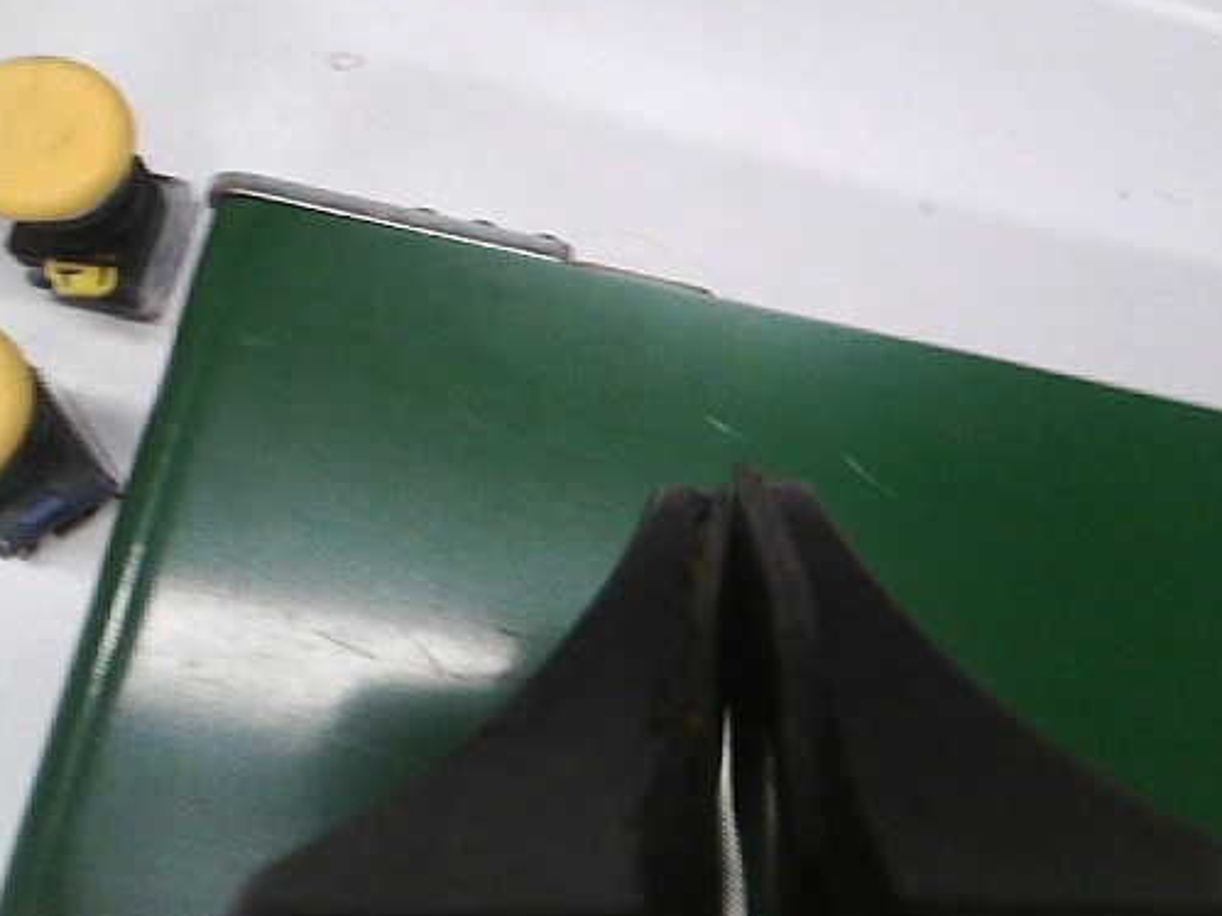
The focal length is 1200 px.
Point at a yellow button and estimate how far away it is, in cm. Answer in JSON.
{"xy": [40, 126], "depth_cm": 25.6}
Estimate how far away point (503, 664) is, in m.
0.24
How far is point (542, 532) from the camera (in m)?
0.25
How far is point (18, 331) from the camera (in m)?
0.31
